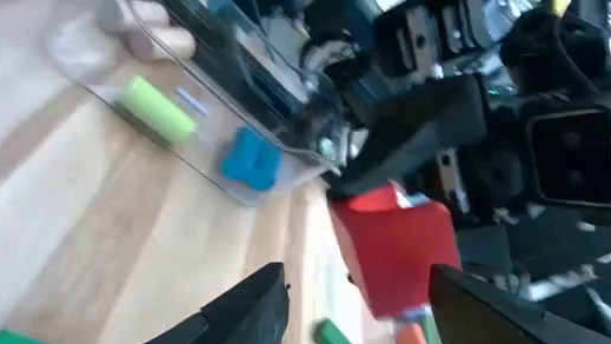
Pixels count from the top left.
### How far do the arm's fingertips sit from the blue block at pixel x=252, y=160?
0.300 metres

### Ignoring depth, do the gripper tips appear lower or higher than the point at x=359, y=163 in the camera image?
lower

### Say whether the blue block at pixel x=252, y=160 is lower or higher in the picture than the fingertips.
higher

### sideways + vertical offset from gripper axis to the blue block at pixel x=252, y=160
left 0.087 metres, down 0.030 metres

